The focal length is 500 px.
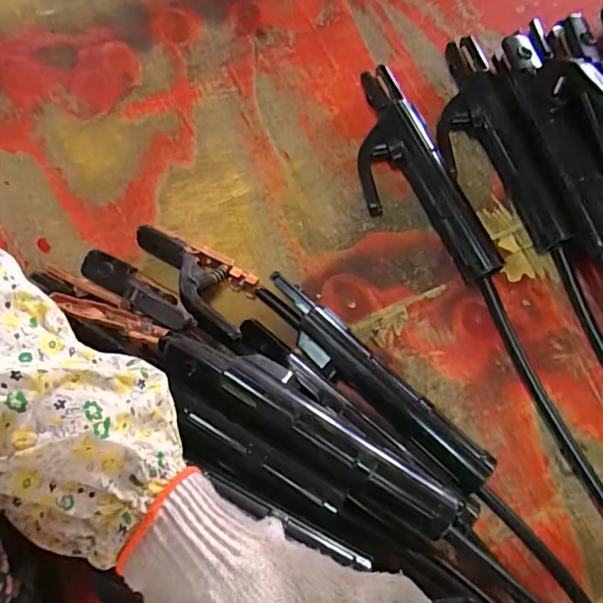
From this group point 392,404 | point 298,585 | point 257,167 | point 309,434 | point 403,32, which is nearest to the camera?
point 298,585

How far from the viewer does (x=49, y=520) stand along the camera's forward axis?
23.6cm

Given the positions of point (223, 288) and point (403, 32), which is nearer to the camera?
point (223, 288)

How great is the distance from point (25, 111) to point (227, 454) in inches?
13.69

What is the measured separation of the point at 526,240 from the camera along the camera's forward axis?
1.285 ft

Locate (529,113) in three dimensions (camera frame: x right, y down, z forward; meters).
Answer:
(0.173, -0.142, 0.379)

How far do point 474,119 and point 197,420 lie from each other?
0.314 m

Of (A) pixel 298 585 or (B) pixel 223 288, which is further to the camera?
(B) pixel 223 288

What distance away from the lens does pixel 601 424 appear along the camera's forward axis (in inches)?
13.59

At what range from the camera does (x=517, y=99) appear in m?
0.387

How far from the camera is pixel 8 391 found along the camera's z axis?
0.235 metres

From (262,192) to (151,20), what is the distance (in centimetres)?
19.8

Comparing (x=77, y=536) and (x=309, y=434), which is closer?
(x=77, y=536)

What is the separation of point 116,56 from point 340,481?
0.400 m

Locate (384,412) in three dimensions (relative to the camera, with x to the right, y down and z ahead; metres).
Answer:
(0.056, 0.074, 0.335)

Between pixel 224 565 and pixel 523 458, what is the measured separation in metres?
0.222

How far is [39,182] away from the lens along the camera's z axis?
16.17 inches

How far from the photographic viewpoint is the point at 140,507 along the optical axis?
0.228 m

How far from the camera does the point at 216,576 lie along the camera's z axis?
0.213m

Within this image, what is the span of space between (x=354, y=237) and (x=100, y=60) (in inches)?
10.91

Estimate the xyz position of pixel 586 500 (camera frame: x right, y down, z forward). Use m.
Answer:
(0.188, 0.132, 0.331)

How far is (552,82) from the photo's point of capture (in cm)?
36.7

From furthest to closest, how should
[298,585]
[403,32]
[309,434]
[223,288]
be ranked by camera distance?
[403,32] → [223,288] → [309,434] → [298,585]
